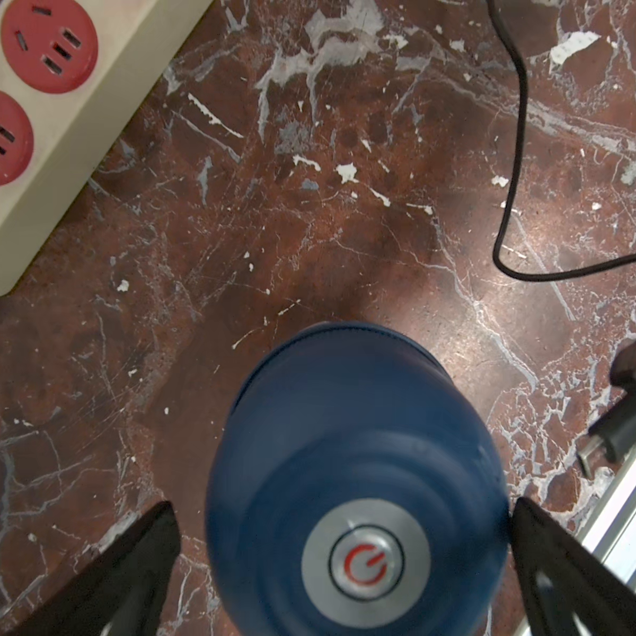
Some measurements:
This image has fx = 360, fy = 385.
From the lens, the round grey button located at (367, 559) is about 8.1 centimeters away.
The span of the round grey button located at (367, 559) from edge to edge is 1.7 centimeters.
